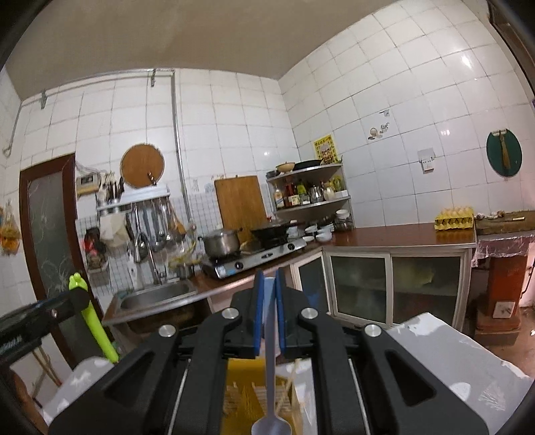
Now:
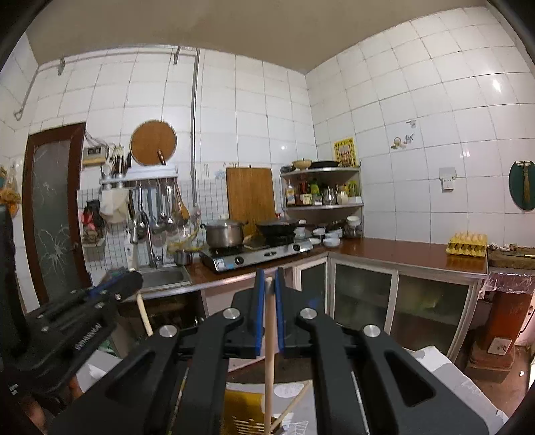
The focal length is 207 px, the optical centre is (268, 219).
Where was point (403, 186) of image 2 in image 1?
[385, 173]
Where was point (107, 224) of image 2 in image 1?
[108, 249]
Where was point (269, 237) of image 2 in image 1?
[263, 240]
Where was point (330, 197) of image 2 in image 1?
[317, 195]
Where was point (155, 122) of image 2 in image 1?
[142, 145]
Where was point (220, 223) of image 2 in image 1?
[216, 233]
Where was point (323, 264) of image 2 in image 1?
[318, 259]
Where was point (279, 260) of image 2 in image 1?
[276, 260]
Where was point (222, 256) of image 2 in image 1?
[222, 263]
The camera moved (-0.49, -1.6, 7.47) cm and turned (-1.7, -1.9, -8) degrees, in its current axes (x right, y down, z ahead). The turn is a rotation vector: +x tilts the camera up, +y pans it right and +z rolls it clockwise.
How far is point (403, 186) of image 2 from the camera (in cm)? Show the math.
Same point in image 1: (385, 173)
Lens distortion: too large to triangulate
Depth by eye ~ 138.5 cm
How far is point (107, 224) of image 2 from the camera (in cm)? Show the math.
Same point in image 1: (108, 249)
Lens distortion: too large to triangulate
Depth by eye ~ 113.7 cm
